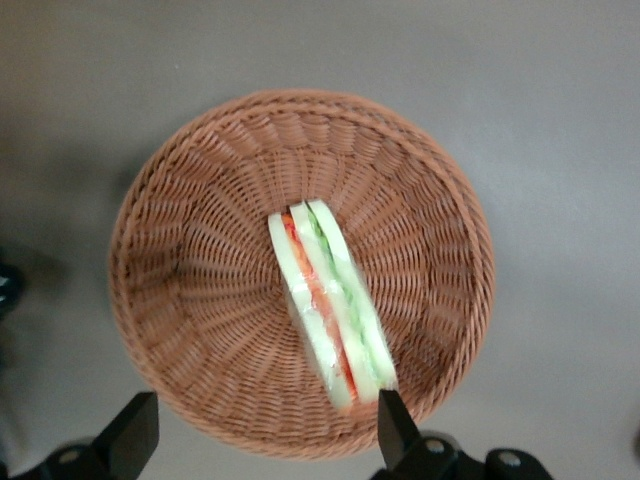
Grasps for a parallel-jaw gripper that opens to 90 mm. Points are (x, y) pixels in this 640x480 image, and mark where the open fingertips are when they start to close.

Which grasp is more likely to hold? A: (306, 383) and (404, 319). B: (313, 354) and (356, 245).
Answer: A

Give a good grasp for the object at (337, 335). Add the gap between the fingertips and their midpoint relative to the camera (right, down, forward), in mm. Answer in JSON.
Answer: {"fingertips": [[286, 336], [393, 285]], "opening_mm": 82, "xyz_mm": [11, 46, 265]}

